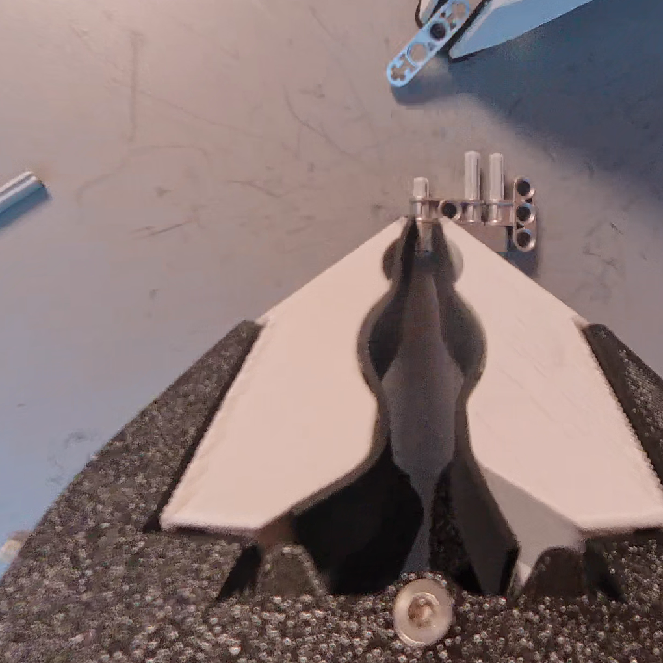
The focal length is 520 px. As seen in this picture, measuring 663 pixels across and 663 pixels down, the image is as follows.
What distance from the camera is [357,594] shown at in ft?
0.528

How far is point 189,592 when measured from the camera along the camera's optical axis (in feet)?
0.211

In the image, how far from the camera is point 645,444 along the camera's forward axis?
6.9 centimetres

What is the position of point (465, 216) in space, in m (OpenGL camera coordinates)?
(0.044, 0.037, -0.157)

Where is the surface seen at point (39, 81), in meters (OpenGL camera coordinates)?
(-0.073, 0.066, -0.148)

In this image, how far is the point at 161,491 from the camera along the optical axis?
7.6cm

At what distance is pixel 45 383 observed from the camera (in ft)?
0.502

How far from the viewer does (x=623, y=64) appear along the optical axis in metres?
0.157

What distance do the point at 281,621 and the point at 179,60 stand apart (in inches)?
5.69

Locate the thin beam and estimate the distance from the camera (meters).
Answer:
[420, 51], 0.151 meters

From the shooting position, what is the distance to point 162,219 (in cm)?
15.2

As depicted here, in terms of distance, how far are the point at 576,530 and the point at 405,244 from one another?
0.271ft

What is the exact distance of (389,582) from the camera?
16.1 cm
